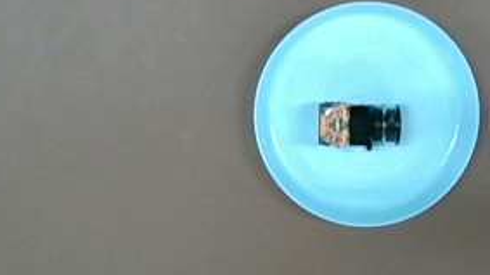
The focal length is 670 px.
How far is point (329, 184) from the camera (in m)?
0.569
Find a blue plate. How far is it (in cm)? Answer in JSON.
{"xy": [359, 52], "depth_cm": 56.4}
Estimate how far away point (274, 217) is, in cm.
57.3
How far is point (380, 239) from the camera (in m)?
0.577
